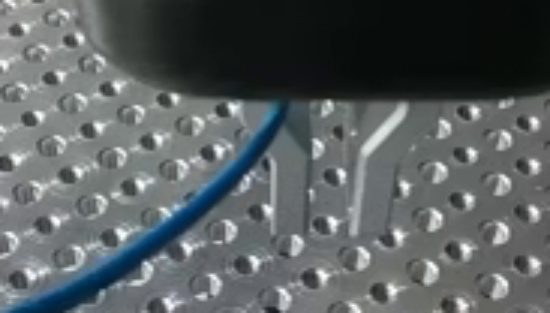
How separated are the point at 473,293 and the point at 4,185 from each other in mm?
144

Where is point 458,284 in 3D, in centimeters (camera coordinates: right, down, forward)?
(5.3, 3.7, 26.5)

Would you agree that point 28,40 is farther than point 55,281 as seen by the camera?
Yes

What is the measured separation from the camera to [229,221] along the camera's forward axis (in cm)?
27.4

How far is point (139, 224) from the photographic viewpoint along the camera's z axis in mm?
270

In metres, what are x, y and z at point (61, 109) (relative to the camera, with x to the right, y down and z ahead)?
(-0.071, -0.015, 0.302)

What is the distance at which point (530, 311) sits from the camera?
262 mm

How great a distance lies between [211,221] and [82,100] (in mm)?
68

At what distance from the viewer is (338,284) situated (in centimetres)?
26.2

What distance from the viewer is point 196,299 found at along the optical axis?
0.26 metres

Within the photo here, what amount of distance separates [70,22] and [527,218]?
17.3 cm

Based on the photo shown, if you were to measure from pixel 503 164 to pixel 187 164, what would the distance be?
10.1 centimetres

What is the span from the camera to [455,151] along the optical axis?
299 millimetres

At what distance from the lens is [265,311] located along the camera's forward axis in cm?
25.5

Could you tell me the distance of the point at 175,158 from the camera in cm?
29.0

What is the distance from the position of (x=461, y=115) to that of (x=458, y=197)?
0.120 feet

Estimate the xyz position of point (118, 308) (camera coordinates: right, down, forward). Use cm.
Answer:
(-4.3, 4.2, 25.2)

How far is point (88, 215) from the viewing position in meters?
0.28

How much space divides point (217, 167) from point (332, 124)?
0.04 metres
